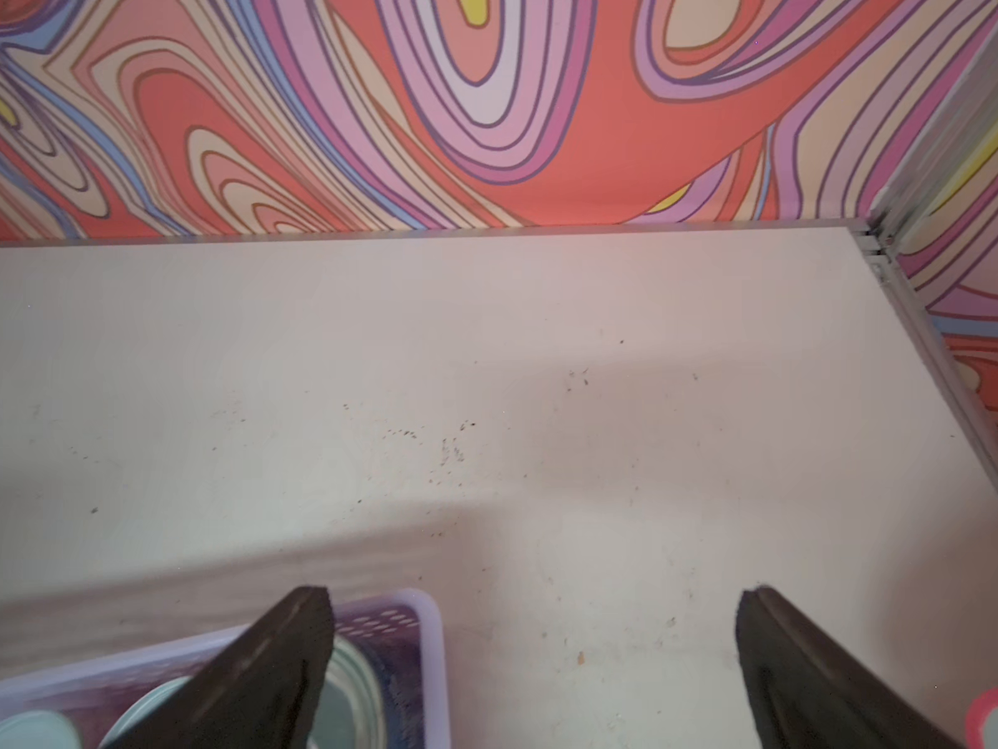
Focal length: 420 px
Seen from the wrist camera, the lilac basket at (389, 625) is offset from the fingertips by 8 cm left.
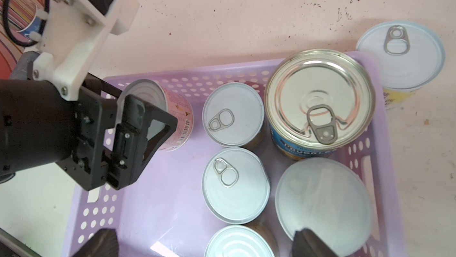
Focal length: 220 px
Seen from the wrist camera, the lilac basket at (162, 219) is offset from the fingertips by 7 cm left.
